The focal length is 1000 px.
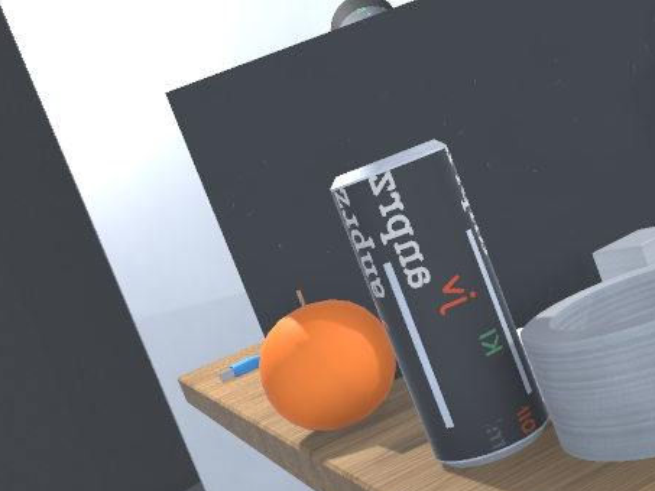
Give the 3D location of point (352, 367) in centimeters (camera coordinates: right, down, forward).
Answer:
(1.3, 6.6, 54.0)

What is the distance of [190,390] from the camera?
99.1 cm

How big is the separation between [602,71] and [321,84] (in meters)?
0.182

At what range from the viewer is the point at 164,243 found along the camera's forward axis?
1.166 metres

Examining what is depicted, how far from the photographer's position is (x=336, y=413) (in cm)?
54.5

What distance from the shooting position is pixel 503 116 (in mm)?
639

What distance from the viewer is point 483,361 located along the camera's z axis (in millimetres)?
407

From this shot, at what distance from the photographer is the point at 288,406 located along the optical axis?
0.550 meters

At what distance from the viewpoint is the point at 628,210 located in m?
0.647

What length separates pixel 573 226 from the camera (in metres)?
0.645

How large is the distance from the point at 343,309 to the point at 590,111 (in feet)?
0.721

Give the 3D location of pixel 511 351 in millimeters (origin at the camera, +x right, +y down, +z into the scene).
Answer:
(77, 44, 414)

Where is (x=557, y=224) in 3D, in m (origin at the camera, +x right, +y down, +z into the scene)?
(0.149, -0.014, 0.644)

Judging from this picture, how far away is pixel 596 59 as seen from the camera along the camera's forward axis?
2.106 ft
